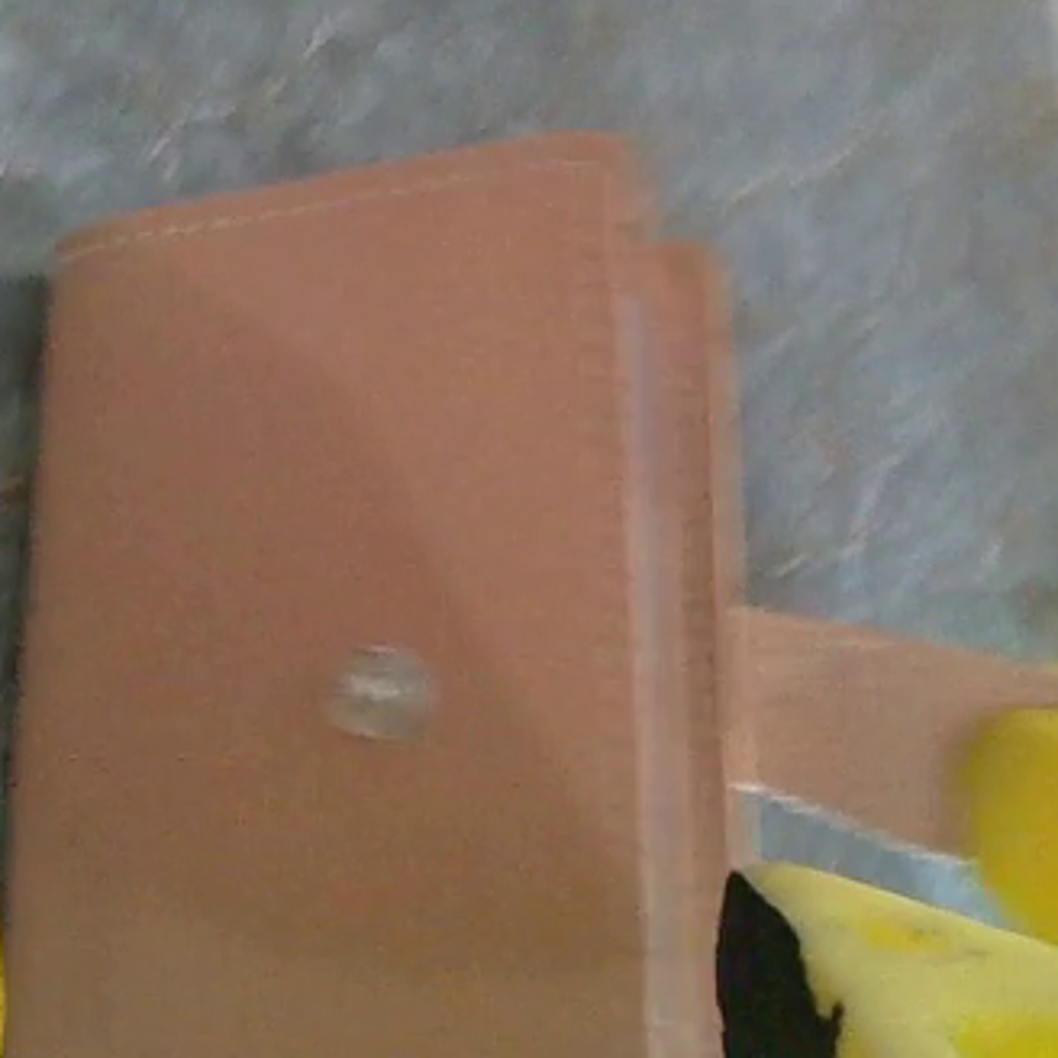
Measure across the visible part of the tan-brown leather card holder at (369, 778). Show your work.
Actual span: about 7.3 cm
Edge pixels: (24, 687), (717, 687)
Apparent span = 717 - 24 = 693 px
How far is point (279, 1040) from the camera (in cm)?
12.0
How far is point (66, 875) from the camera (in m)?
0.132
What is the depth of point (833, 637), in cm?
13.3
